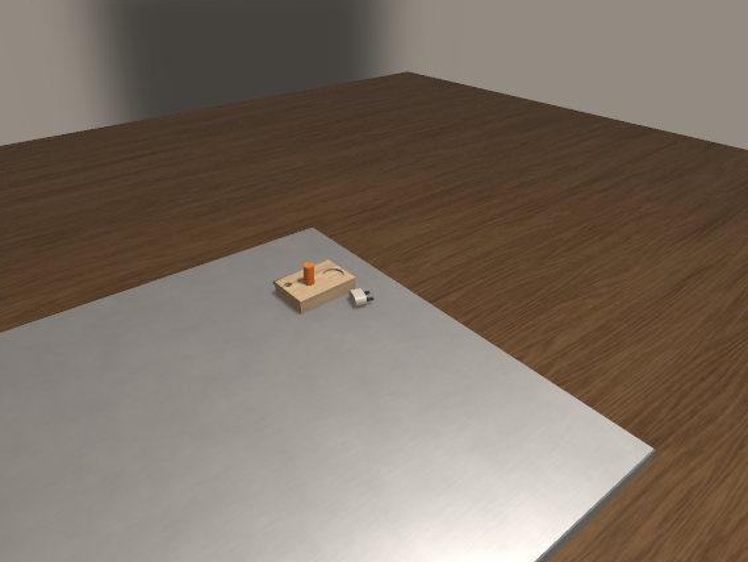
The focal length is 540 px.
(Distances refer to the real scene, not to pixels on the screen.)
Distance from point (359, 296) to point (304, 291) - 11 cm
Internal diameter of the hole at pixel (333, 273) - 4 cm
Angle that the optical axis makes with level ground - 33 degrees
